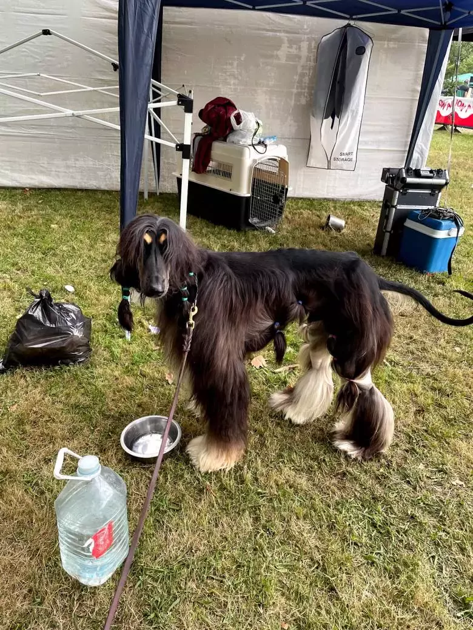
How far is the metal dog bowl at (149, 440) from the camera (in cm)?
242.4
